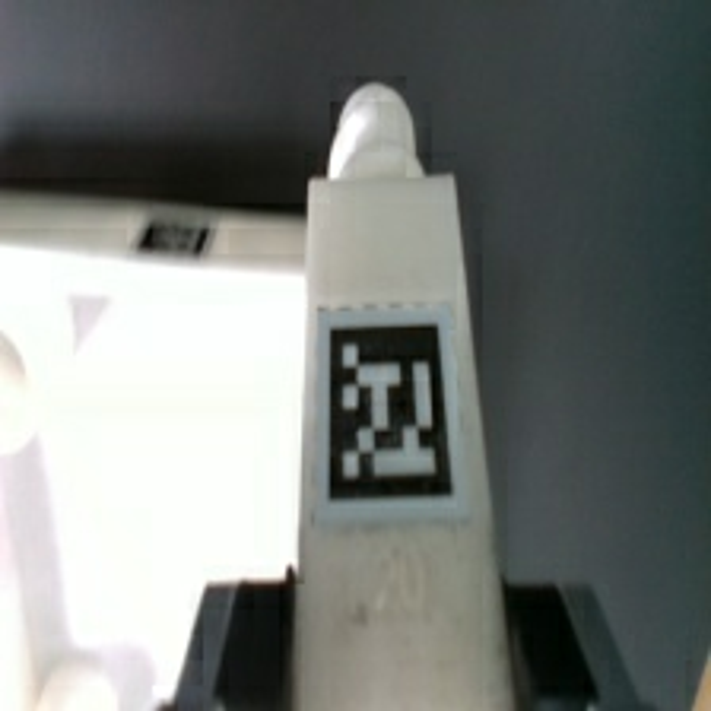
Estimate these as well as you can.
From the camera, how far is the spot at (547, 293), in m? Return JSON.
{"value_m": 0.202}

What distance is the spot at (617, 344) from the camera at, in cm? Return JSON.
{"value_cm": 21.3}

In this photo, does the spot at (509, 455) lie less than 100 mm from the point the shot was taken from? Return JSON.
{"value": false}

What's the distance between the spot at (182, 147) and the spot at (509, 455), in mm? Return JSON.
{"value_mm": 150}

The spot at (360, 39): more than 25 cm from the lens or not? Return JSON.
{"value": false}

